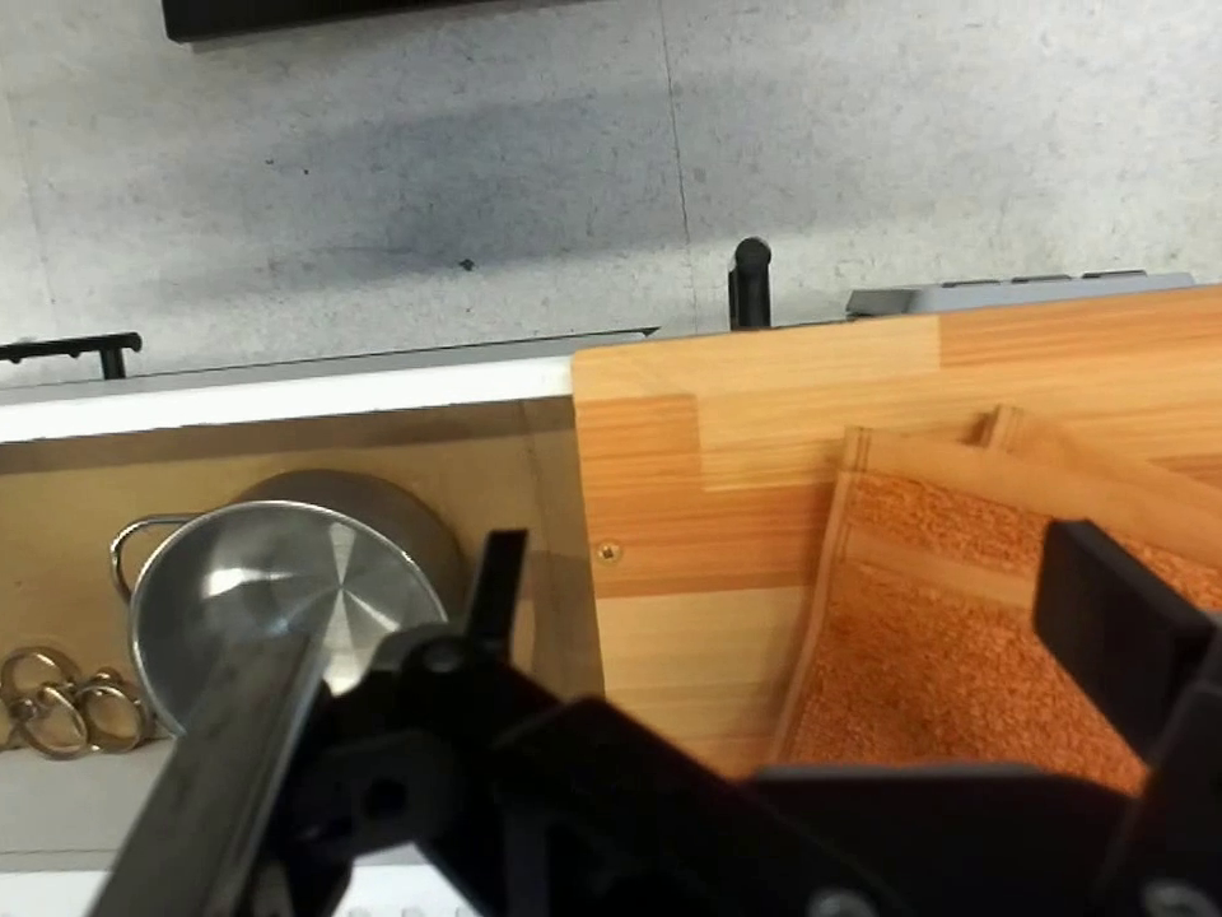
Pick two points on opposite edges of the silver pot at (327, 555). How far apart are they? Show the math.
Real size ≈ 12.2 cm
Opposite edges: (128, 632), (456, 543)
Apparent size = √((456 − 128)² + (632 − 543)²) = 340 px
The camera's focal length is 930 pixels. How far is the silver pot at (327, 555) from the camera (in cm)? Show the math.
Distance from the camera = focal length × real size ÷ apparent size = 930 × 12.2 ÷ 340 = 33.4 cm
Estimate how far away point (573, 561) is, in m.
0.379
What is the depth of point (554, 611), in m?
0.384
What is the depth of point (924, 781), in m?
0.091
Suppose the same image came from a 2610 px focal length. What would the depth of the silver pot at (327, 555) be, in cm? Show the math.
Distance from the camera = focal length × real size ÷ apparent size = 2610 × 12.2 ÷ 340 = 93.7 cm
